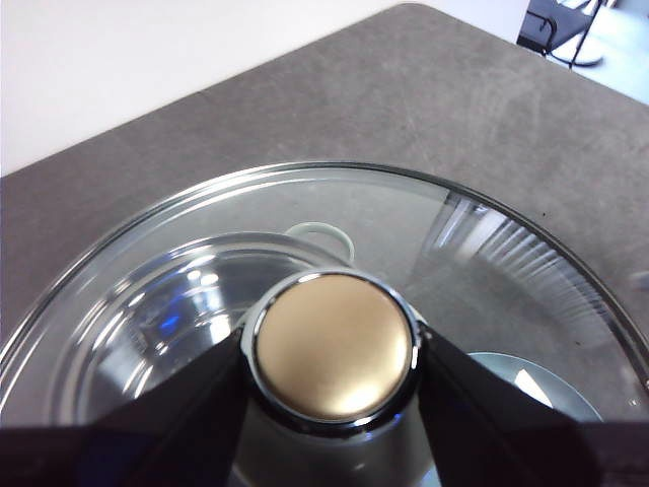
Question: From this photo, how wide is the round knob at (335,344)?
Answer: 34 mm

